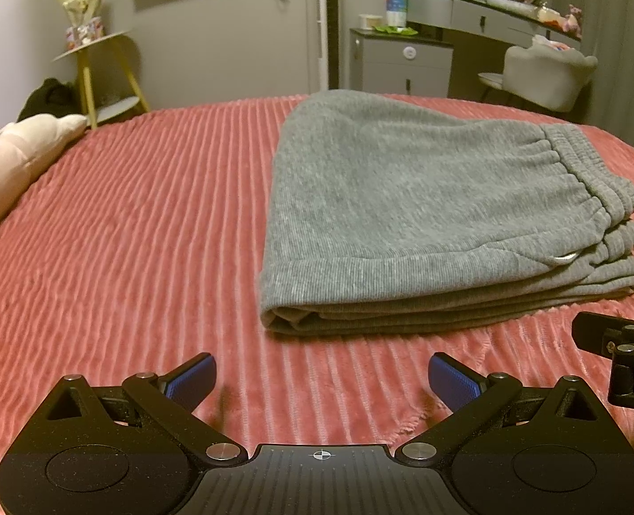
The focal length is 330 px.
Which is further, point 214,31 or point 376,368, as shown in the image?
point 214,31

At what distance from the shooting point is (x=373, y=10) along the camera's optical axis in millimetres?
1346

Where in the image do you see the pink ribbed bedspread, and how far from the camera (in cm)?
(142, 230), 28.4 cm

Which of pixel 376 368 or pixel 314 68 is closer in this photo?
pixel 376 368

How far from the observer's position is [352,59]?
1.388m

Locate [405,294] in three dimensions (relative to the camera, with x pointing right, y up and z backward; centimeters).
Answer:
(4.6, -1.9, -16.9)

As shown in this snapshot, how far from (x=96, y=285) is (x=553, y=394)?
30.4cm

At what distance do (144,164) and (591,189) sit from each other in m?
0.500

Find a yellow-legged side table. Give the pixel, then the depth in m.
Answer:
(88, 88), 1.259 m

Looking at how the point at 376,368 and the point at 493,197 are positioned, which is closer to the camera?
the point at 376,368

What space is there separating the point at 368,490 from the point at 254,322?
16.5 centimetres

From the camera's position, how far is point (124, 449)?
5.3 centimetres

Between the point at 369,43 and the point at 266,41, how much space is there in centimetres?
69.9

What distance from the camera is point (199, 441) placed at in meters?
0.062

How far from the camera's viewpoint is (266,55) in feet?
5.340

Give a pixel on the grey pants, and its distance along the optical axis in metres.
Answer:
(418, 213), 0.236 metres

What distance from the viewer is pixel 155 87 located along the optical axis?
166.9cm

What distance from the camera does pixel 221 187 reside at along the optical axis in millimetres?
328

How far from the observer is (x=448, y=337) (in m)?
0.198

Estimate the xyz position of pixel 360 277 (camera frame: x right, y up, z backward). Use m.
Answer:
(0.023, -0.010, -0.173)

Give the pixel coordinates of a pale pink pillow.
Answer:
[3, 166]
